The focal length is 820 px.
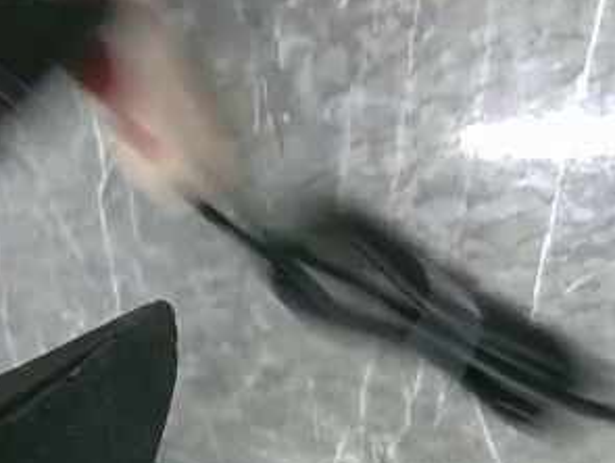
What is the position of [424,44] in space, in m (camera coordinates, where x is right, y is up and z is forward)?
(0.048, 0.076, 0.330)

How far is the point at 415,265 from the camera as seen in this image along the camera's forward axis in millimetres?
384

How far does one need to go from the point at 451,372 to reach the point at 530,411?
0.043m

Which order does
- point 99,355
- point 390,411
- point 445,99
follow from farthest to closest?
1. point 390,411
2. point 445,99
3. point 99,355

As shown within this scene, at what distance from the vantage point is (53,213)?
1.871ft

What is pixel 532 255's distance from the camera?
338 mm

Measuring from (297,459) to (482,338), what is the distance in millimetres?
189

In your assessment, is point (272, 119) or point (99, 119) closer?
point (272, 119)

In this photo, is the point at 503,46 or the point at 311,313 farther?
the point at 311,313

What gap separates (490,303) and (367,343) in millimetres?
86

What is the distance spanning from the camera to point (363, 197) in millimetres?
387

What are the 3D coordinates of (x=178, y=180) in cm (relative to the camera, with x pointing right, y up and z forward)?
(-6.3, 2.6, 42.4)

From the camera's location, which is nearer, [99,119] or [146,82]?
[146,82]

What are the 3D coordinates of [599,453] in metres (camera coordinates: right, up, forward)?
(0.133, -0.102, 0.360)

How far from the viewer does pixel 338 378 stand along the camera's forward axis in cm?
45.6

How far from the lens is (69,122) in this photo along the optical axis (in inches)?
20.21

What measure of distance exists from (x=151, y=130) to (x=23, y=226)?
23.7 cm

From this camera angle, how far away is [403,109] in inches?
13.79

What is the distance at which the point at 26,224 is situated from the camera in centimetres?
60.0

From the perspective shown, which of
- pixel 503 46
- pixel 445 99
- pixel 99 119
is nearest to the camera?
pixel 503 46

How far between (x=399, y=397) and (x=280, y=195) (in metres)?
0.122

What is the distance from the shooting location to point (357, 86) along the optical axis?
362 mm
